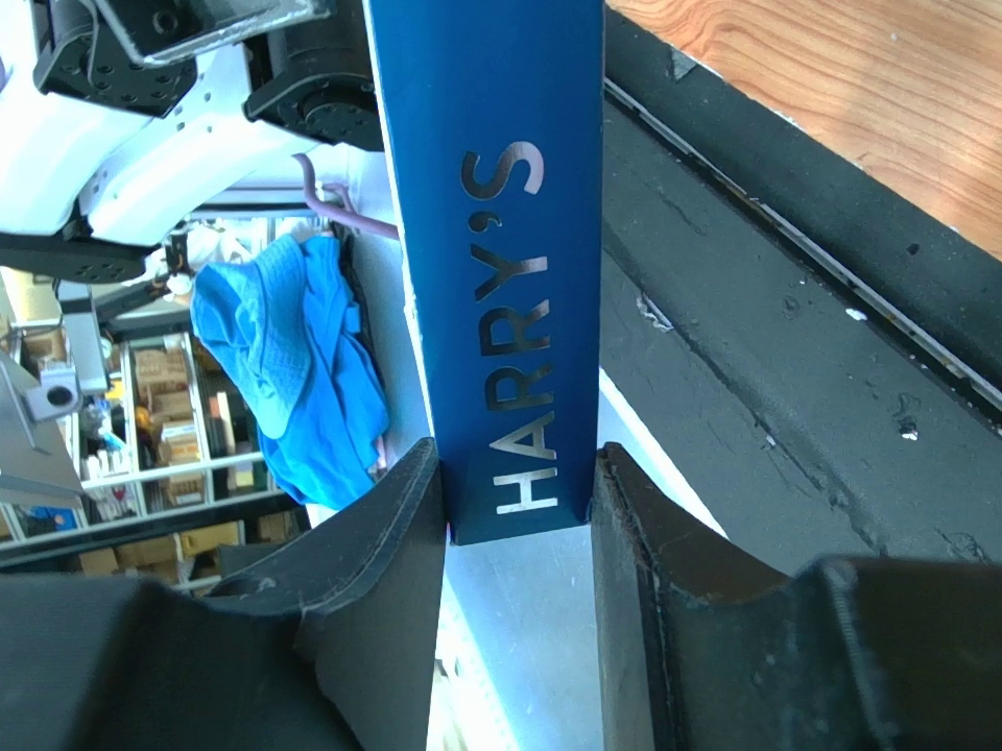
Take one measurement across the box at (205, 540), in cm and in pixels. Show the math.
Real span: about 39.0 cm
Edge pixels: (182, 546), (237, 533)
Span in the image = sqrt((237 - 182)^2 + (546 - 533)^2) = 57 px
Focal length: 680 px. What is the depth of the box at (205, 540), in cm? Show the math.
Distance from the camera = focal length * real span / span in the image = 680 * 39.0 / 57 = 465.3 cm
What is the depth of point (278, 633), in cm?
5.0
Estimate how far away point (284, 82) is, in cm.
35.8
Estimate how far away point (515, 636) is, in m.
0.524
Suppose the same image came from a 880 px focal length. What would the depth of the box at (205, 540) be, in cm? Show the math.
Distance from the camera = focal length * real span / span in the image = 880 * 39.0 / 57 = 602.1 cm
